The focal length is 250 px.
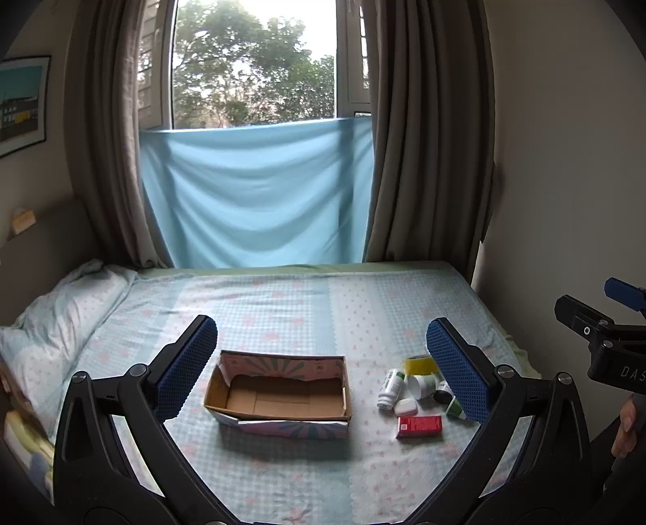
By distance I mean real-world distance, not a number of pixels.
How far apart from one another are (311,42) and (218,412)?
142.0cm

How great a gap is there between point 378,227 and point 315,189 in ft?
1.154

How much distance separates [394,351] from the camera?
667mm

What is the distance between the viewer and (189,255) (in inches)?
50.61

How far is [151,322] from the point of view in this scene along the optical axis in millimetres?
742

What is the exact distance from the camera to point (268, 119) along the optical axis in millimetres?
1049

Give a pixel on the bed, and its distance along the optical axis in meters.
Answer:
[283, 299], 0.892 meters

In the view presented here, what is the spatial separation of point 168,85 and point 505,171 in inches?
64.66

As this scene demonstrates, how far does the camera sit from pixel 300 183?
1.153m

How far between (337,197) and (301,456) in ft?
3.508

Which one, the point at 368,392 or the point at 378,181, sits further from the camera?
the point at 378,181

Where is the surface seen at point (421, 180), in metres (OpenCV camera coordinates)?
(0.419, -0.287, 0.984)

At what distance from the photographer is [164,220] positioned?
1175 millimetres

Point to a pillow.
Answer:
[60, 318]

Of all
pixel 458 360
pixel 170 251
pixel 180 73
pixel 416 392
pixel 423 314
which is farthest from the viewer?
pixel 170 251

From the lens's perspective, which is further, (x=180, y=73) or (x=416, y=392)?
(x=180, y=73)

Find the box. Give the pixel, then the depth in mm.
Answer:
[279,394], 549 mm

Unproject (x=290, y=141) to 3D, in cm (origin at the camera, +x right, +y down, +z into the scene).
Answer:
(-15.3, -48.6, 106.5)

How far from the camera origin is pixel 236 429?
44.5 centimetres

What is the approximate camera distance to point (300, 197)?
1.183 metres
